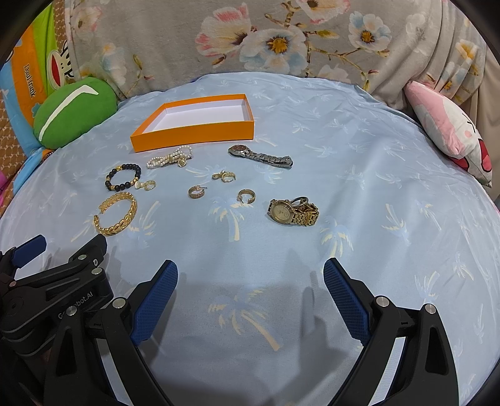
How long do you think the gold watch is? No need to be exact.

0.05m

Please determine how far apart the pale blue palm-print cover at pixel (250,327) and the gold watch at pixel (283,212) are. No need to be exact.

0.10m

